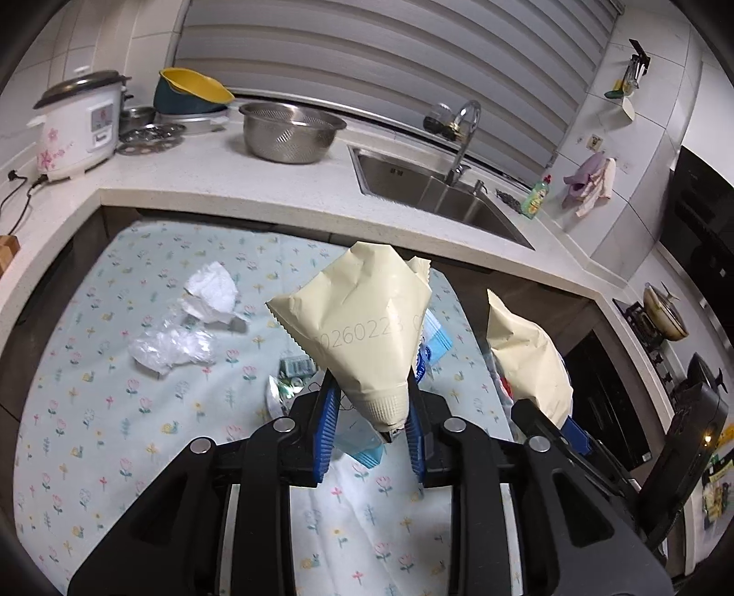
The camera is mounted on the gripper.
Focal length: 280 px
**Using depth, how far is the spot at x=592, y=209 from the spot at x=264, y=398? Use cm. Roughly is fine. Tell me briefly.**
127 cm or so.

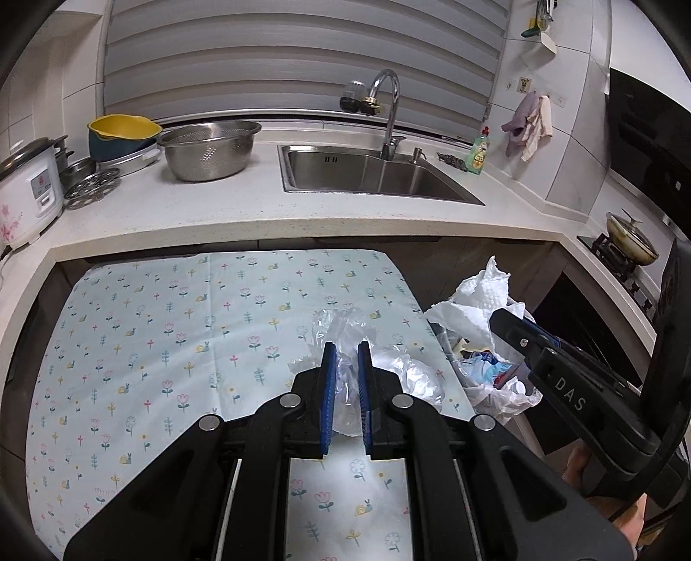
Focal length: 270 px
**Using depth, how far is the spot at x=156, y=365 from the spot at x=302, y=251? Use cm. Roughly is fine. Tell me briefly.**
32 cm or so.

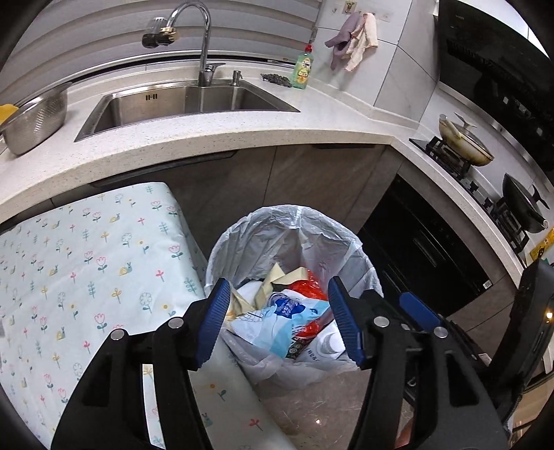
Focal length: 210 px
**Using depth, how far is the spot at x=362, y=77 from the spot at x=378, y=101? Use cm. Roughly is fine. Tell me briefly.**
13 cm or so.

